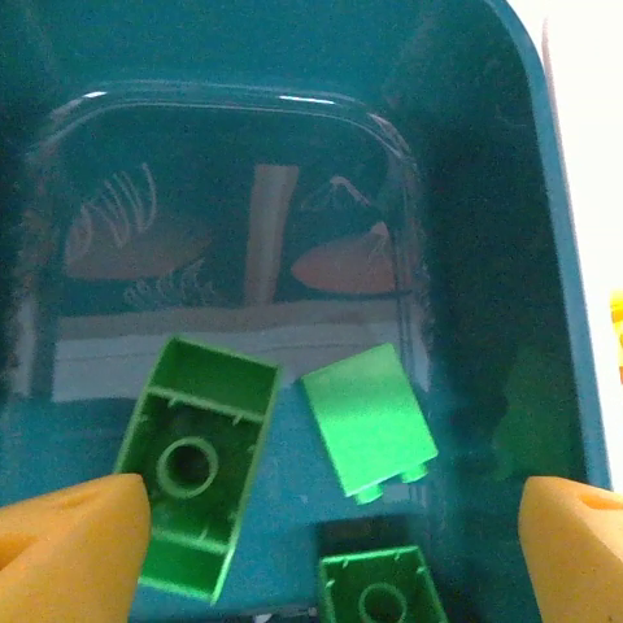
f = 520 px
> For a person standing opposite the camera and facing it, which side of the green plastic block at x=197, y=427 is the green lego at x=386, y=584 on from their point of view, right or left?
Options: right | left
left
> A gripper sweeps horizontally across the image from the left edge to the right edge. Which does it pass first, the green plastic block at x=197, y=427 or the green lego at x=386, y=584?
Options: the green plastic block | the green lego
the green plastic block
